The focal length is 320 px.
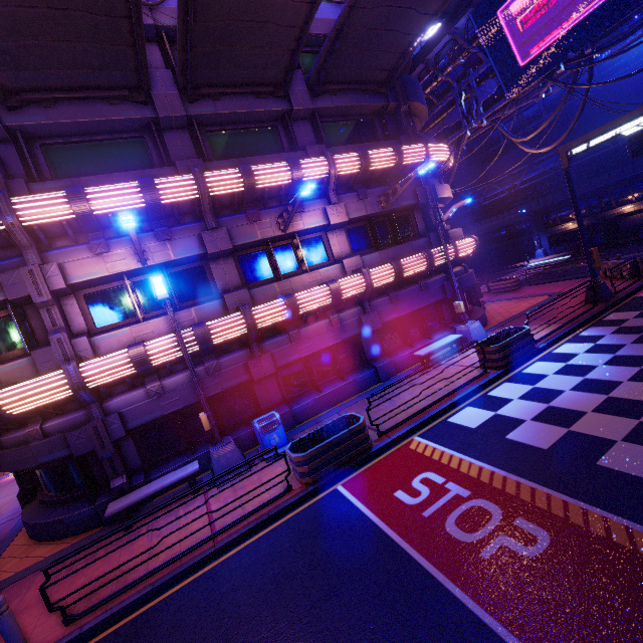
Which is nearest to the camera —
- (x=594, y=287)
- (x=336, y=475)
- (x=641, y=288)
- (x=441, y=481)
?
(x=441, y=481)

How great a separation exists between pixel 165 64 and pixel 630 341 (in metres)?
18.4

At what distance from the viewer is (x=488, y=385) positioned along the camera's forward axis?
1064 cm

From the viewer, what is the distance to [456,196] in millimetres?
46812

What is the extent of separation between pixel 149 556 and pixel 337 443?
5.00m

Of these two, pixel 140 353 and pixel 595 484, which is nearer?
pixel 595 484

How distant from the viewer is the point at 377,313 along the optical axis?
13789 millimetres

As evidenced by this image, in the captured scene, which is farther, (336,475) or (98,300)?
(98,300)

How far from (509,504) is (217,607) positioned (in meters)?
5.53

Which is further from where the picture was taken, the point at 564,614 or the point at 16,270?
the point at 16,270

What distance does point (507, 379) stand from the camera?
10.7 metres

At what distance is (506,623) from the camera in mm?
4070

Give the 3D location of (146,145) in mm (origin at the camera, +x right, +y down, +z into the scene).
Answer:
(-6088, -6123, 11164)

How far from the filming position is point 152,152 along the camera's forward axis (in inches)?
436

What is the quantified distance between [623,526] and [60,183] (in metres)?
14.9

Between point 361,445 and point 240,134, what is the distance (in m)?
12.1

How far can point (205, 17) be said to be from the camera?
29.1 feet

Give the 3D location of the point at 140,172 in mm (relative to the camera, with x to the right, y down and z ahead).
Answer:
(-5870, -4829, 10406)

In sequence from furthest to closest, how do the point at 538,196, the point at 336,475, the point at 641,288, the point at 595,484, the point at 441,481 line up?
the point at 538,196, the point at 641,288, the point at 336,475, the point at 441,481, the point at 595,484

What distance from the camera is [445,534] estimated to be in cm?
562

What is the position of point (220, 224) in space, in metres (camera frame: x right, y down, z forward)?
(-3.57, -3.43, 11.36)

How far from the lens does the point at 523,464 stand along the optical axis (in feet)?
21.9

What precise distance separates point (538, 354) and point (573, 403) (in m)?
4.04
